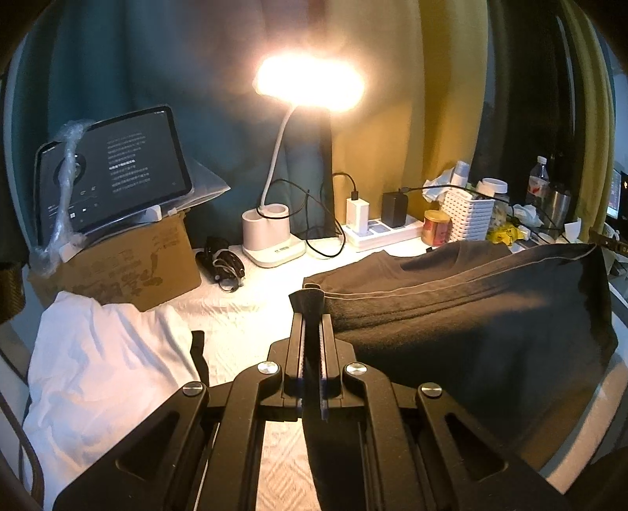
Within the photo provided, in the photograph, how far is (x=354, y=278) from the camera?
14.00 inches

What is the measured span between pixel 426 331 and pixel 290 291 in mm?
245

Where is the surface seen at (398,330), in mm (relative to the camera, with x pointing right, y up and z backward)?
(48, -40, -126)

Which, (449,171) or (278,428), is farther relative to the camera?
(449,171)

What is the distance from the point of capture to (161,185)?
0.26 m

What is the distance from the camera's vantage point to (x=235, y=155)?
1.167 feet

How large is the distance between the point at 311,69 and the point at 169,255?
0.29 m

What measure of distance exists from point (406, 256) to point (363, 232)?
94mm

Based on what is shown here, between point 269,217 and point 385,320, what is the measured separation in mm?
309

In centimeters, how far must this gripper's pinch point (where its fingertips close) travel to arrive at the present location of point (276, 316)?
18.5

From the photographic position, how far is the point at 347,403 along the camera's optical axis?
66mm

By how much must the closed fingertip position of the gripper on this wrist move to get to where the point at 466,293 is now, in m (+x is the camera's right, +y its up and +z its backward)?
(0.102, 0.012, -0.005)

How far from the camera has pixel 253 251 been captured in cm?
42.1

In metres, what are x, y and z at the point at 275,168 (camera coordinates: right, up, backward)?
(-0.062, 0.153, -0.389)

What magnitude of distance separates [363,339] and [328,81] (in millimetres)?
274

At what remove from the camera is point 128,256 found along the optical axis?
0.24 meters

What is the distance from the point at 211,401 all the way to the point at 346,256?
0.38 meters

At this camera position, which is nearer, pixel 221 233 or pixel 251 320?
pixel 251 320

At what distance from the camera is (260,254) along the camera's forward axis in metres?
0.41

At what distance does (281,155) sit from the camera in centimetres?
37.8

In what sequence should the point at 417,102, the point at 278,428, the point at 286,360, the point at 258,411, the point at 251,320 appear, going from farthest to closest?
the point at 417,102, the point at 251,320, the point at 278,428, the point at 286,360, the point at 258,411

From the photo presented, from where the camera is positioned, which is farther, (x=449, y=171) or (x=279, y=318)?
(x=449, y=171)

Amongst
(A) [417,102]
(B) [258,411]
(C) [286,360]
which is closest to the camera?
(B) [258,411]

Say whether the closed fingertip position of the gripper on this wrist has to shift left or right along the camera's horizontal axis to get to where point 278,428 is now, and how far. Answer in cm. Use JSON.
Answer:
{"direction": "left", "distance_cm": 3.1}

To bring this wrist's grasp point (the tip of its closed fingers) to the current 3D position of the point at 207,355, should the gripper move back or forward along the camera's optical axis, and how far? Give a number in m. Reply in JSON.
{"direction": "forward", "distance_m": 0.115}

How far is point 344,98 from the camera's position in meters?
0.27

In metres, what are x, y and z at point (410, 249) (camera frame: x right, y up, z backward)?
(0.193, 0.018, -0.448)
